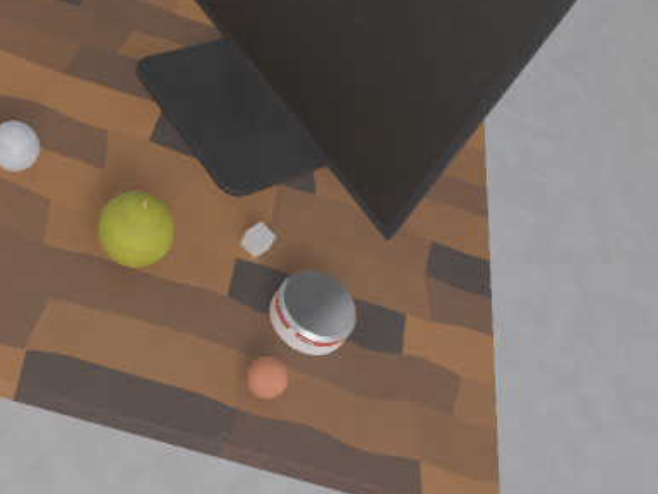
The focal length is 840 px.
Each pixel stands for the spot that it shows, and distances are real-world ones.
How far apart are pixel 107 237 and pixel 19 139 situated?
13.5cm

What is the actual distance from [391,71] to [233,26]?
23.6 centimetres

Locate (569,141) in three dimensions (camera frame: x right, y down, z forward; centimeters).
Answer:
(72.0, -31.6, 263.3)

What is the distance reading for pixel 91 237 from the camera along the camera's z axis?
0.83m

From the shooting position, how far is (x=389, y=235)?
34.58 inches

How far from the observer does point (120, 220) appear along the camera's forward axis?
779 millimetres

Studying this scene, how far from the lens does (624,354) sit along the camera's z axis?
2.19 m

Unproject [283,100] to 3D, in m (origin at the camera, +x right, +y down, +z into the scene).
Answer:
(-0.051, -0.161, 0.930)

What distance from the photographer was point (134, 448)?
1528mm

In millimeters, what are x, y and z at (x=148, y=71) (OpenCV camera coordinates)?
(-213, -207, 983)

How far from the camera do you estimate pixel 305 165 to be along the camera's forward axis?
0.99 m

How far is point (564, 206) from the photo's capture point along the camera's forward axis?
244.1 centimetres

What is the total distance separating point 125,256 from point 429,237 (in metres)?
0.39

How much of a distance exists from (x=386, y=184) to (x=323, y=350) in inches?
7.03

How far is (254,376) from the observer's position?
778 millimetres

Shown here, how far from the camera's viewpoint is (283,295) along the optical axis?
83.9 centimetres
